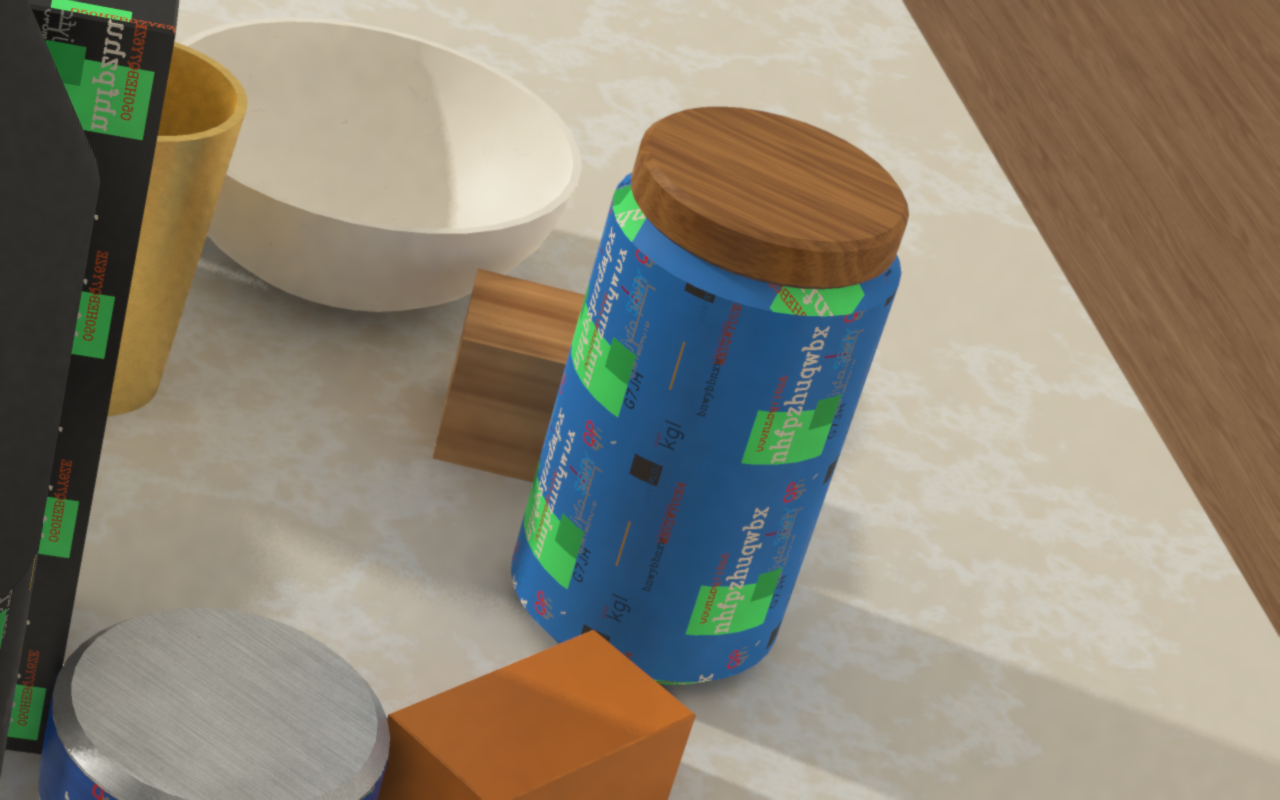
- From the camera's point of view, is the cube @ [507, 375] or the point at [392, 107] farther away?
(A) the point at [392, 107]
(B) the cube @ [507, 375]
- (A)
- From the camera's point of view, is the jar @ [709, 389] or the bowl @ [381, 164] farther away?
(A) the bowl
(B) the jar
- (A)
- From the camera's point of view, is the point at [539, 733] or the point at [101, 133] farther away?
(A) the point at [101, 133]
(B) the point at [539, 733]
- (B)
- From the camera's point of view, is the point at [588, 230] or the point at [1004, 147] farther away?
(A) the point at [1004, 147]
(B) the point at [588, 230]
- (A)
